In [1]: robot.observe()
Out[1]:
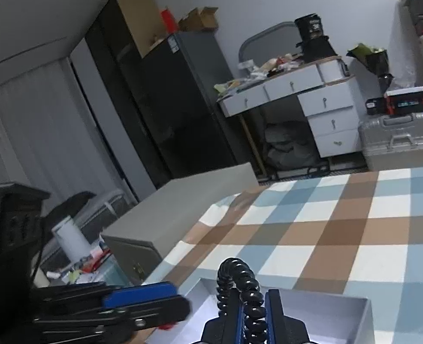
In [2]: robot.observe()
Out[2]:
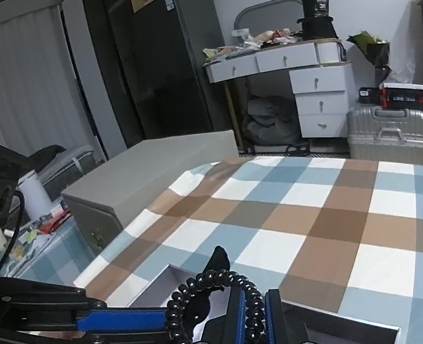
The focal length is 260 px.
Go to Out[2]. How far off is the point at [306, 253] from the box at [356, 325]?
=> about 0.5 feet
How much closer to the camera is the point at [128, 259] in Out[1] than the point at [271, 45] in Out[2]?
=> 2.9 feet
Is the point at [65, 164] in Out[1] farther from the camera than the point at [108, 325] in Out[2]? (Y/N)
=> Y
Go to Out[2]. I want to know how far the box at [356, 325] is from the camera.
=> about 0.4 feet
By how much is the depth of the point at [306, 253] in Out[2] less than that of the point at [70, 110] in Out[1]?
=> 9.6 feet
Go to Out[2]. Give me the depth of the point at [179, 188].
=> about 1.7 feet
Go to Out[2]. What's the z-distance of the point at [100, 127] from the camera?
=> about 9.9 feet
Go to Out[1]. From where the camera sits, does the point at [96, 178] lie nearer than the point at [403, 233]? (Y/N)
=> N
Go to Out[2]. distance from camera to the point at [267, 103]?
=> about 6.3 feet
